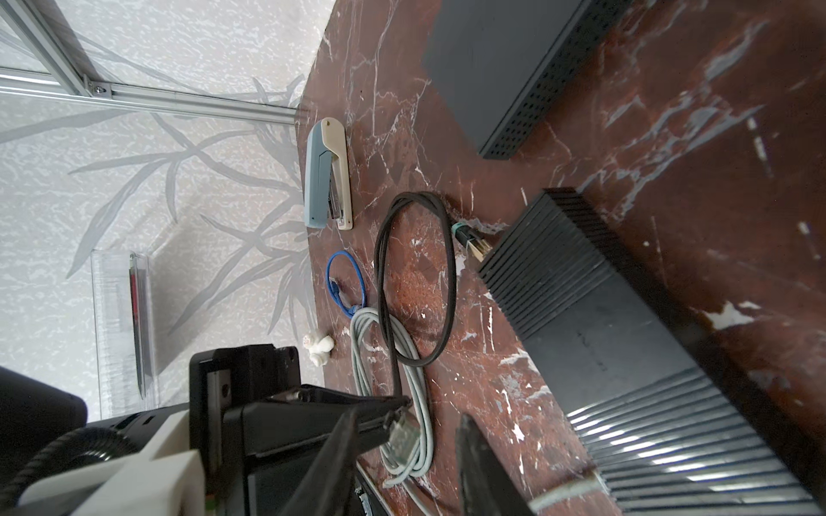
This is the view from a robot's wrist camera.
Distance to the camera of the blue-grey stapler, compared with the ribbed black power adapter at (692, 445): farther.
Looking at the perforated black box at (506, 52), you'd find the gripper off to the left in this shot.
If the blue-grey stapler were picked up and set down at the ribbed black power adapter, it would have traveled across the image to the right.
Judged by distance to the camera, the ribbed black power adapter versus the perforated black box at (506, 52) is closer.
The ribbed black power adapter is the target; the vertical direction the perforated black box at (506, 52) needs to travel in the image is down.
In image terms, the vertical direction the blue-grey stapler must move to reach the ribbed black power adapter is down.
